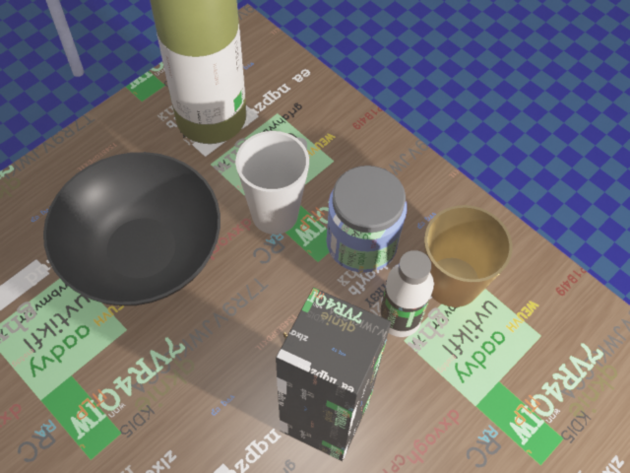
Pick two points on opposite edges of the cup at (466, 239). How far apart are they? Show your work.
Physical size ≈ 9.8 cm
Edges: (462, 205), (475, 298)
Size in pixels = sqrt((475 - 462)^2 + (298 - 205)^2) = 94 px
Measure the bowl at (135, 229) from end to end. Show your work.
Physical size ≈ 18.6 cm
Edges: (43, 229), (220, 229)
Size in pixels = 220 - 43 = 177 px
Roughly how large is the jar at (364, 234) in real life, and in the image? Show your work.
Physical size ≈ 12.0 cm
Edges: (362, 272), (370, 166)
Size in pixels = sqrt((370 - 362)^2 + (272 - 166)^2) = 106 px
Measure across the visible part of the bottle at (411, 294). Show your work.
Physical size ≈ 4.4 cm
Edges: (385, 288), (429, 299)
Size in pixels = sqrt((429 - 385)^2 + (299 - 288)^2) = 45 px
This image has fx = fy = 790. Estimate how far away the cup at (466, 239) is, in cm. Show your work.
Distance from the camera = focal length * physical size / size in pixels = 790 * 9.8 / 94 = 82.4 cm
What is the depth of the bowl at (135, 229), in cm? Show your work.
Distance from the camera = focal length * physical size / size in pixels = 790 * 18.6 / 177 = 83.0 cm
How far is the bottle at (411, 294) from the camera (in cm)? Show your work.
Distance from the camera = focal length * physical size / size in pixels = 790 * 4.4 / 45 = 77.2 cm
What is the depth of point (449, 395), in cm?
81.8
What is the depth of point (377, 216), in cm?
80.1
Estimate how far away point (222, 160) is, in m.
0.954
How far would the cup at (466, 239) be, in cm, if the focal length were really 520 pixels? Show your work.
Distance from the camera = focal length * physical size / size in pixels = 520 * 9.8 / 94 = 54.2 cm
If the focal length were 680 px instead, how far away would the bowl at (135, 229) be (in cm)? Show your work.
Distance from the camera = focal length * physical size / size in pixels = 680 * 18.6 / 177 = 71.5 cm
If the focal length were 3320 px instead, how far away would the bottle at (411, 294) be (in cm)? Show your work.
Distance from the camera = focal length * physical size / size in pixels = 3320 * 4.4 / 45 = 324.6 cm
